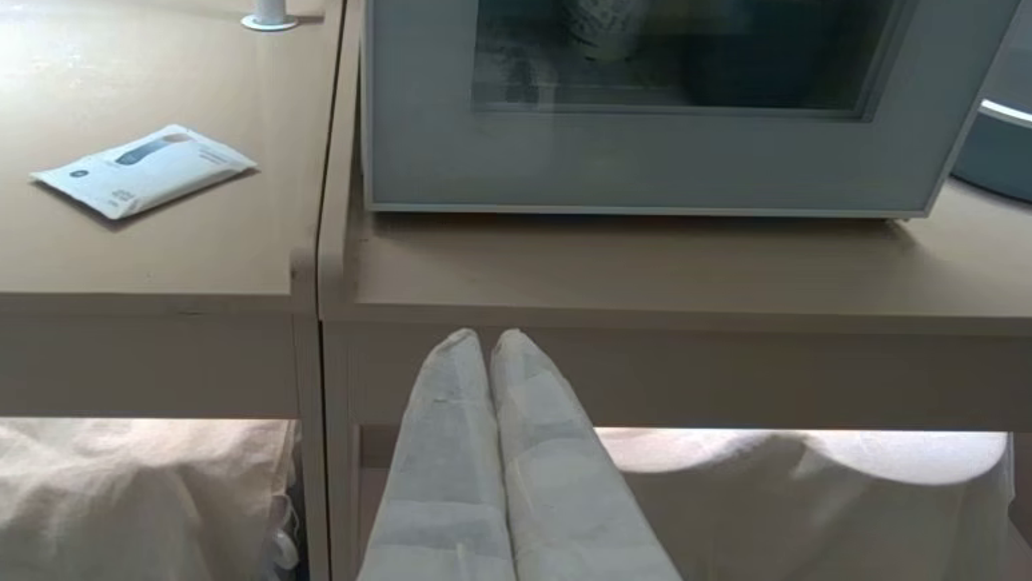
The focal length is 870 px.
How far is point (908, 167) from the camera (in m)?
0.558
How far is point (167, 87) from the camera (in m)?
0.740
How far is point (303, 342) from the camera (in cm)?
53.8
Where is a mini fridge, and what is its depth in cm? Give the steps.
Position in the image: (652, 166)
Edge pixels: (365, 68), (988, 68)
Size in the image = 988 − 365 = 623 px
Actual size ≈ 37.3 cm
Depth = focal length × actual size / size in the image = 870 × 37.3 / 623 = 52.1 cm
